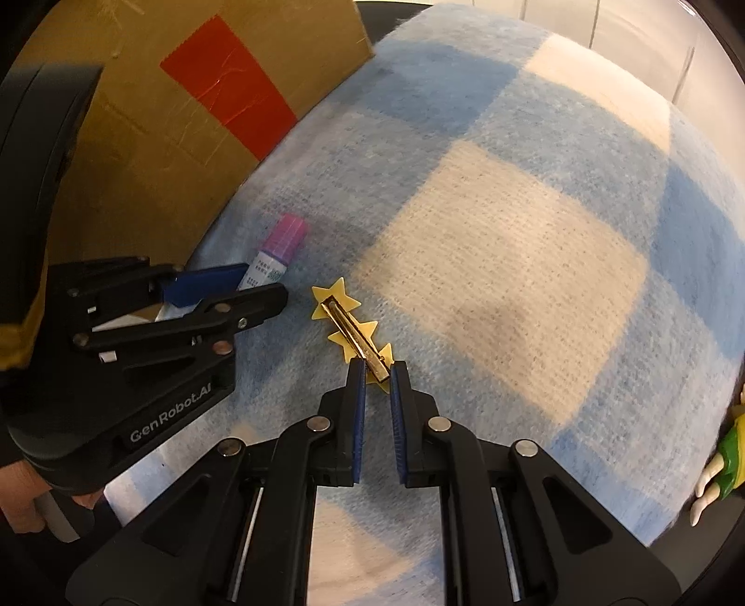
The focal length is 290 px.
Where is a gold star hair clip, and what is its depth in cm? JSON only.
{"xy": [335, 304], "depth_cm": 12.9}
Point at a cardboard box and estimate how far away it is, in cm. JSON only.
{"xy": [203, 85], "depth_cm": 10.6}
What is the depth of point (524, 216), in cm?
12.6
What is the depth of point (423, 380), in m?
0.125
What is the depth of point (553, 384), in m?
0.107
